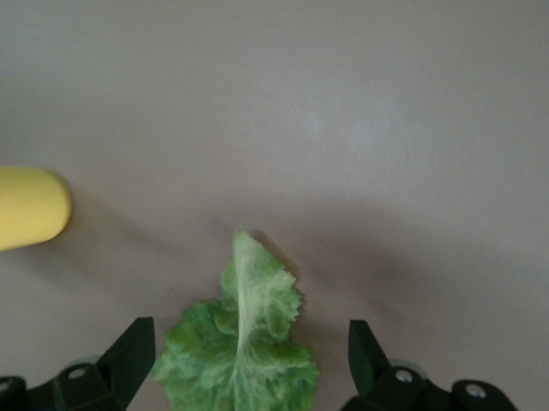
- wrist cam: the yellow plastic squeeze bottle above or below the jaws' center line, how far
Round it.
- You need 6 centimetres up.
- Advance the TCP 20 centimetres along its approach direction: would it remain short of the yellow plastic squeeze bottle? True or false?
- false
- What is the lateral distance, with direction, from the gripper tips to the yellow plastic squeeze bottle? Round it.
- I'd say 17 centimetres to the left.
